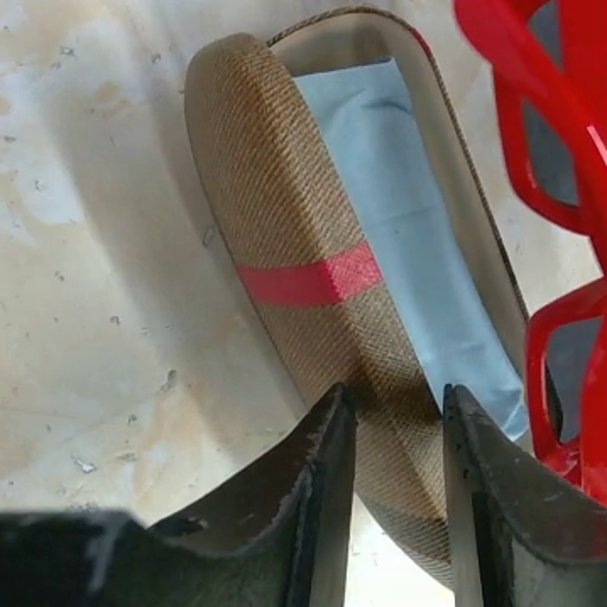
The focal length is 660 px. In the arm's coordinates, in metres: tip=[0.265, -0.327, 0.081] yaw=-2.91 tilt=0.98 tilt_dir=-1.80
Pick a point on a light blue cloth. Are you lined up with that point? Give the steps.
Light blue cloth: at (362, 112)
Spot straight below the gripper: (400, 402)
Gap right in the image ≈ 0.008 m (measured in the arm's xy plane; from this camera angle, the point appears left of the landing spot)
Gap up in the image ≈ 0.074 m
Image right, in the arm's axes = (cos(yaw), sin(yaw)) = (cos(-2.91), sin(-2.91)) = (-0.973, -0.230)
Image up, in the arm's axes = (-sin(yaw), cos(yaw)) = (0.230, -0.973)
Move = gap right × image right + gap up × image up = 0.008 × (-0.973, -0.230) + 0.074 × (0.230, -0.973) = (0.009, -0.074) m
Target = tip + move = (0.265, -0.327) + (0.009, -0.074) = (0.274, -0.401) m
Distance to move = √(0.009² + (-0.074)²) = 0.075 m
Lined up (within 0.02 m)? 0.075 ≥ 0.02, so no
